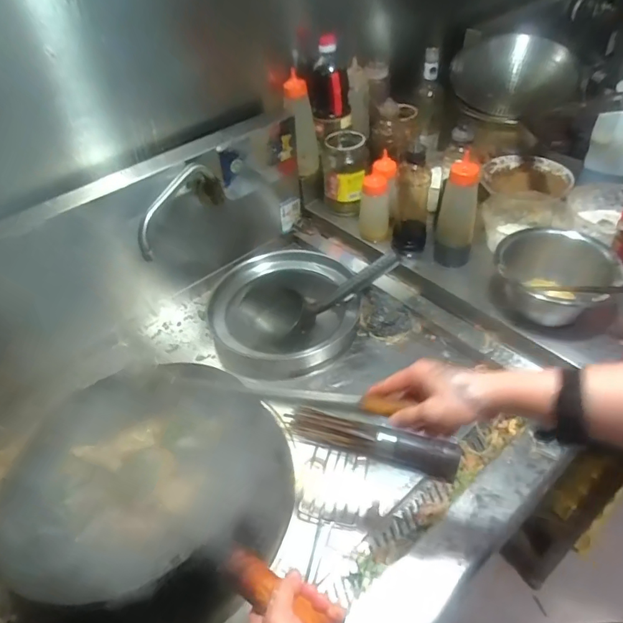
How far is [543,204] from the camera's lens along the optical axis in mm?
982

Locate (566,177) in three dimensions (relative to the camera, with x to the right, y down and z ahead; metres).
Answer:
(0.560, -0.295, 1.052)

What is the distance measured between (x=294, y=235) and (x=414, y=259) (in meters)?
0.345

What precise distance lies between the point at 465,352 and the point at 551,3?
3.983 ft

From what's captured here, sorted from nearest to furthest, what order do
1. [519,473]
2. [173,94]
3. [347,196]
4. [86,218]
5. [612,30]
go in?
1. [519,473]
2. [86,218]
3. [347,196]
4. [173,94]
5. [612,30]

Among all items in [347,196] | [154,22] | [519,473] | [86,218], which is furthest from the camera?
[154,22]

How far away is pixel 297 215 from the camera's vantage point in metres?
1.161

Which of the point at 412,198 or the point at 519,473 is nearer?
the point at 519,473

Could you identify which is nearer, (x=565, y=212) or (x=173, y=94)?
(x=565, y=212)

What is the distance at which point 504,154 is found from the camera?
1.197 m

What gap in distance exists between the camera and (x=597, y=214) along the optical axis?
998 millimetres

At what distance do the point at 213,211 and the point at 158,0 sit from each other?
59.1 centimetres

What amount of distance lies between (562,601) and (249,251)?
1.257 metres

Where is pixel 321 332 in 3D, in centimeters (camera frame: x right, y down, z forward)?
(2.1, 4.3, 101.2)

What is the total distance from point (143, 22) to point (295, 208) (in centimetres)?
66.7

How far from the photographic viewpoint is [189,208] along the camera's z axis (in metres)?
1.046

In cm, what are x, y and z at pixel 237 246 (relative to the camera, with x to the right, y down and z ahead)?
(-17.7, -15.6, 115.1)

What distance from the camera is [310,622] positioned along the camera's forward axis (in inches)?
15.19

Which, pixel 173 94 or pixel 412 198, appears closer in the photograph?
pixel 412 198

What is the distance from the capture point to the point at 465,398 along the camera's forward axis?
477 mm

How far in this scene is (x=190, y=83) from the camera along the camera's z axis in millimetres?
1416

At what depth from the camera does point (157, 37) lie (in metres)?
1.304

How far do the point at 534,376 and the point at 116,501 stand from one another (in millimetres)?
565
